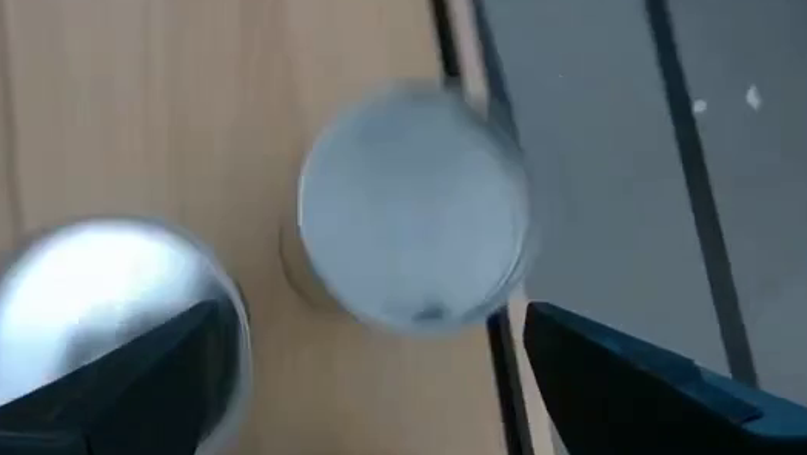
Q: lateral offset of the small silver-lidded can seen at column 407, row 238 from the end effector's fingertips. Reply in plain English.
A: Estimate: 0.010 m right.
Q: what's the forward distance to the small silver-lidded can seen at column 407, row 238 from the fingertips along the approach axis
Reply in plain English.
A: I'd say 0.037 m.
